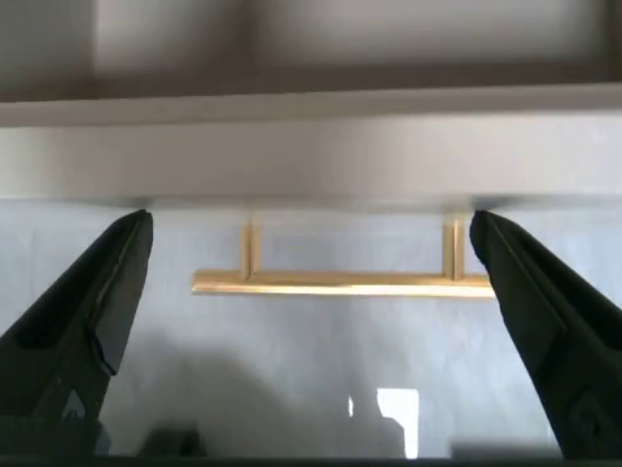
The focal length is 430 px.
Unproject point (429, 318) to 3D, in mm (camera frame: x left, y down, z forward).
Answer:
(-76, 55, 280)

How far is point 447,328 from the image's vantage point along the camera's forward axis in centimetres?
28.2

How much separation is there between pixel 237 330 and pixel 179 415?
75 millimetres

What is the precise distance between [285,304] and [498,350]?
142 mm

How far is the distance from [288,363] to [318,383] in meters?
0.024

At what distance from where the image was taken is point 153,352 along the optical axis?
282 mm

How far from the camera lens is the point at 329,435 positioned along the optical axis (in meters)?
0.288

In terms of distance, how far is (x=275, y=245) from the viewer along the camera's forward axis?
0.935 ft

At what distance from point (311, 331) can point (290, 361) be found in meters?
0.025

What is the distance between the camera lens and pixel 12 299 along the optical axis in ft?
0.970

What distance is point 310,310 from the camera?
281 mm

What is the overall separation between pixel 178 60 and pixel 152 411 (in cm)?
24.7

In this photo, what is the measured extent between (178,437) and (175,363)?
55mm

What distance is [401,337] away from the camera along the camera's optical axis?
0.923 ft

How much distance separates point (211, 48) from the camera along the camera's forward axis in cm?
29.1

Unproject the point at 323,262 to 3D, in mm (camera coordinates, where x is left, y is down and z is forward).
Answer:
(-8, 19, 285)

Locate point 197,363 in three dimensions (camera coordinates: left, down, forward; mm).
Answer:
(78, 89, 284)

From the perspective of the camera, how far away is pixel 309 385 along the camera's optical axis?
0.288 meters
